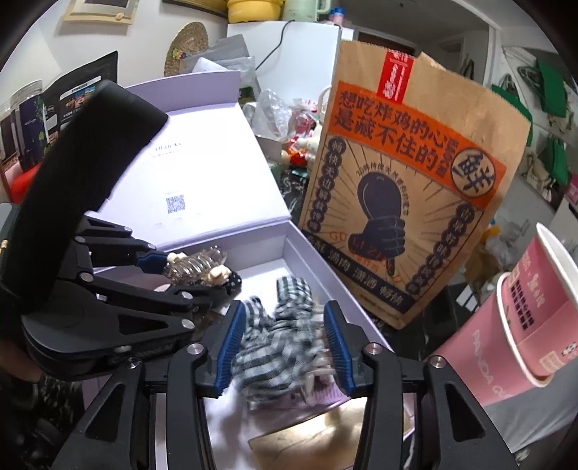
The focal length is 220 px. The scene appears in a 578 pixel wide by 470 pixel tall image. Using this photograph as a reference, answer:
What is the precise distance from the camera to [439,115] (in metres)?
0.100

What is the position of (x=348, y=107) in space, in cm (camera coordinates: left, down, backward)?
(-4.8, -10.6, -14.0)

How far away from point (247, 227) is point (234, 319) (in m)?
0.127

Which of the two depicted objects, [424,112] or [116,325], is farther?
[424,112]

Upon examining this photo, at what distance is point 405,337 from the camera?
202 millimetres

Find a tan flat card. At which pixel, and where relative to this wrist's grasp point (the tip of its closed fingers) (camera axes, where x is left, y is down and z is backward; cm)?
(317, 430), offset (-1.9, 7.7, 2.7)

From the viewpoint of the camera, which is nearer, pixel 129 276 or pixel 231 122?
pixel 129 276

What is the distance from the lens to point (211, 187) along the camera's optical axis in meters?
0.218

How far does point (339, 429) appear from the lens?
10.1cm

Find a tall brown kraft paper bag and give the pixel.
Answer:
(408,203)

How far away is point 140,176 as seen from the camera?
20.0 centimetres

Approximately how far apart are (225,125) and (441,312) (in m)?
0.373

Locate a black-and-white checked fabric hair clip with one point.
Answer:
[278,325]

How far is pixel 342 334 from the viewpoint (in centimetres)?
8.6

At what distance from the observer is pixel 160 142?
8.81 inches

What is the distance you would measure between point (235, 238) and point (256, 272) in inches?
2.06

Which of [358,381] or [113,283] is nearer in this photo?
[358,381]

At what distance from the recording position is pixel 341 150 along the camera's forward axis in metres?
0.165

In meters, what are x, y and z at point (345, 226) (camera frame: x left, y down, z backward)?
(-0.055, -0.019, -0.197)

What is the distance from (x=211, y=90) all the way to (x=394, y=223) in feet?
0.995
